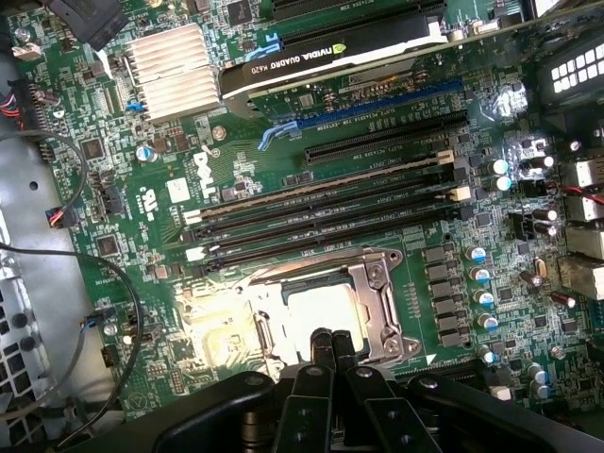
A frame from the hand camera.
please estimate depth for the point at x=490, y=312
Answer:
Its depth is about 0.219 m.
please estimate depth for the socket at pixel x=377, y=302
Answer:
Its depth is about 0.215 m.
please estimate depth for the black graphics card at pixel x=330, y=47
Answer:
Its depth is about 0.140 m.
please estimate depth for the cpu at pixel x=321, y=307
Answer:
Its depth is about 0.217 m.
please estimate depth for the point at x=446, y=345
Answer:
Its depth is about 0.216 m.
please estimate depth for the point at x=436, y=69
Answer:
Its depth is about 0.161 m.
